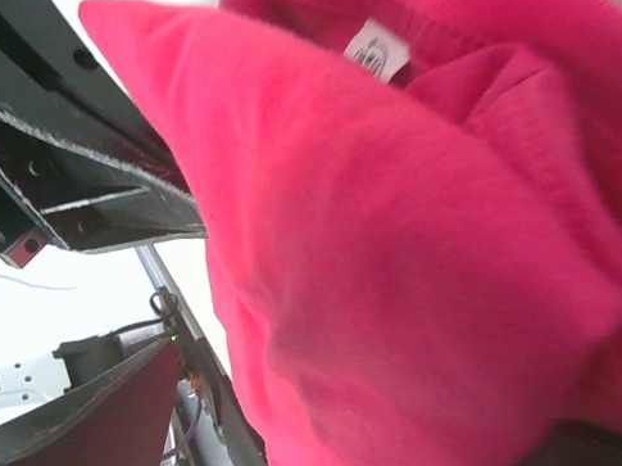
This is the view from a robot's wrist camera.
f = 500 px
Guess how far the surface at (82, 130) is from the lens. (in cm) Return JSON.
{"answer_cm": 16.6}
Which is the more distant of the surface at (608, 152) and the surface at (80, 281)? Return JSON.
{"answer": "surface at (80, 281)"}
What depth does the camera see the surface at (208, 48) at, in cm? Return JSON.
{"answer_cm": 11.7}
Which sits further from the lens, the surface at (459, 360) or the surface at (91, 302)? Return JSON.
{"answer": "surface at (91, 302)"}
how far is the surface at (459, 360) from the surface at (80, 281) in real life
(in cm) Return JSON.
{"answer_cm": 87.9}
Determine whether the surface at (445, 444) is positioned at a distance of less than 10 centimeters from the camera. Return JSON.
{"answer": true}
